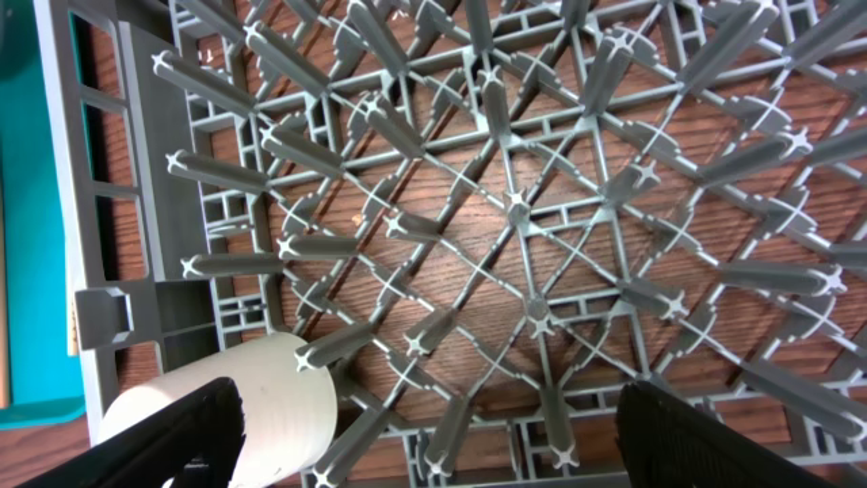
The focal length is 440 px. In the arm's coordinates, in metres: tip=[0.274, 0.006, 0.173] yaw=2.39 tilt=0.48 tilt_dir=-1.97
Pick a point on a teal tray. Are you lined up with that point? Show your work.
Teal tray: pixel (46, 372)
Going straight down, the gripper lands at: (483, 304)
Error right in the picture ≈ -0.338 m
Error up in the picture ≈ -0.063 m
Picture right, in the arm's axes = (cos(yaw), sin(yaw)) = (cos(2.39), sin(2.39)) = (-0.731, 0.683)
Picture up, in the arm's axes = (-sin(yaw), cos(yaw)) = (-0.683, -0.731)
Move = error right × picture right + error up × picture up = -0.338 × (-0.731, 0.683) + (-0.063) × (-0.683, -0.731) = (0.290, -0.185) m
New position = tip + move = (0.274, 0.006) + (0.290, -0.185) = (0.564, -0.179) m
Length of the move = √(0.290² + (-0.185)²) = 0.344 m
Lined up (within 0.02 m)? 0.344 ≥ 0.02, so no
